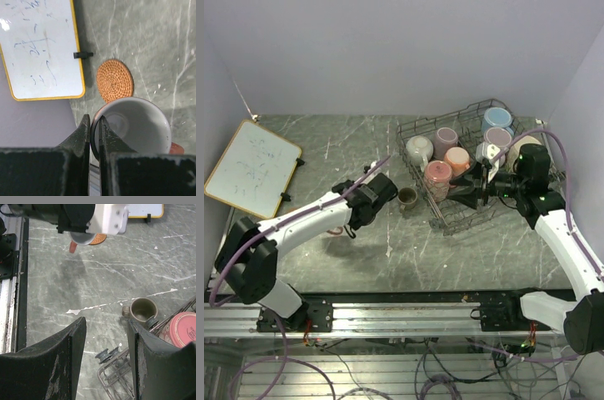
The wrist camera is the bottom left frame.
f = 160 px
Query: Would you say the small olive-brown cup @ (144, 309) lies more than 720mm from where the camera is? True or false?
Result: false
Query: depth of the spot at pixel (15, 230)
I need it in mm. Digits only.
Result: 620
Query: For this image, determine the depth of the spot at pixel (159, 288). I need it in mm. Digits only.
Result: 461
